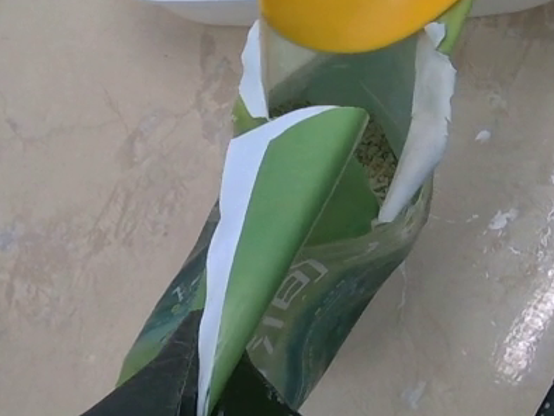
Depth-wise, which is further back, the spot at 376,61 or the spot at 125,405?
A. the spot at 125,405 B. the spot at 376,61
B.
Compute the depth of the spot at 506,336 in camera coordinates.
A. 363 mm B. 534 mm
A.
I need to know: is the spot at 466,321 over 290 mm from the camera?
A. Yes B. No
A.
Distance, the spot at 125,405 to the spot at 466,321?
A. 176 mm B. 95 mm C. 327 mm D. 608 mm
C.
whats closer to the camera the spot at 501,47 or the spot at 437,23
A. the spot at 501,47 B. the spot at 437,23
B.
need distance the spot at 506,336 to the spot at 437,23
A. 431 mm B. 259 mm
B.
